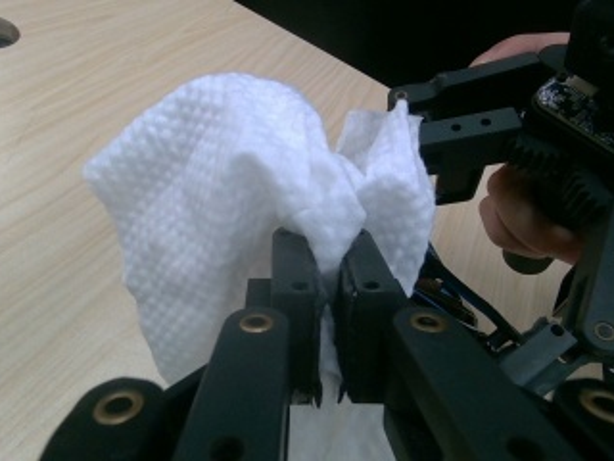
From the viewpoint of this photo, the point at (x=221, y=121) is 10cm away.
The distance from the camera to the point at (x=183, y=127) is 10cm.
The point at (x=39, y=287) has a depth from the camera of 20cm.
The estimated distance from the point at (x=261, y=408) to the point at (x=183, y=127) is 7cm.
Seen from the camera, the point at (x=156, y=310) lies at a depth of 11cm.
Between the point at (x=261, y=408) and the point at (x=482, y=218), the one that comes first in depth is the point at (x=261, y=408).
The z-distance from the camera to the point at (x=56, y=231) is 22cm.
